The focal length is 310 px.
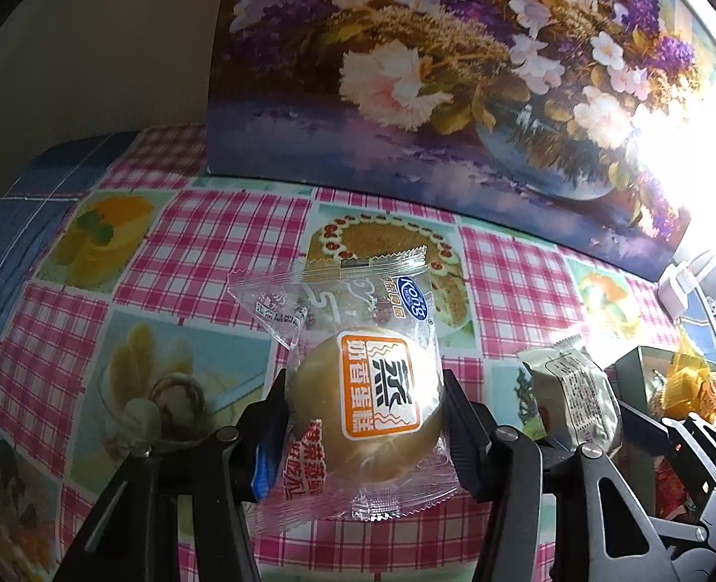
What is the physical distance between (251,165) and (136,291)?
14.3 centimetres

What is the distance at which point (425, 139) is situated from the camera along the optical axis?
0.724 feet

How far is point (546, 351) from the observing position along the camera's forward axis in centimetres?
14.7

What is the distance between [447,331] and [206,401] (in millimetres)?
147

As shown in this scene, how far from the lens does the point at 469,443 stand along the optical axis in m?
0.076

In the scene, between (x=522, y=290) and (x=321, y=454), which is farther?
(x=522, y=290)

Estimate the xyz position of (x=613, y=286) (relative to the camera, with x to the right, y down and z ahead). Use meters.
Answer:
(0.286, -0.007, 0.253)

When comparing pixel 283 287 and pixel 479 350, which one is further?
pixel 479 350

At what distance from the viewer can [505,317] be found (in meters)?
0.200

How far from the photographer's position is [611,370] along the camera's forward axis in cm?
18.7

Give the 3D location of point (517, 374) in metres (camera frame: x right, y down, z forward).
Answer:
(0.104, 0.054, 0.175)

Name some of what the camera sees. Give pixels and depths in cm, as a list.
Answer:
- steamed cake (365, 413): 7.9 cm
- counter (207, 240): 19.9 cm
- big flower painting (464, 82): 18.7 cm

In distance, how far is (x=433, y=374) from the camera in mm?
97

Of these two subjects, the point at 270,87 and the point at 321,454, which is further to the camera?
the point at 270,87

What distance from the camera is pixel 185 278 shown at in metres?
0.177

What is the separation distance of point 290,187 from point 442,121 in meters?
0.138

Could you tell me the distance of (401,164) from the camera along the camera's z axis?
23.5 centimetres

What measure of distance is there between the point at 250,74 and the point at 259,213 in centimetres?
11.9
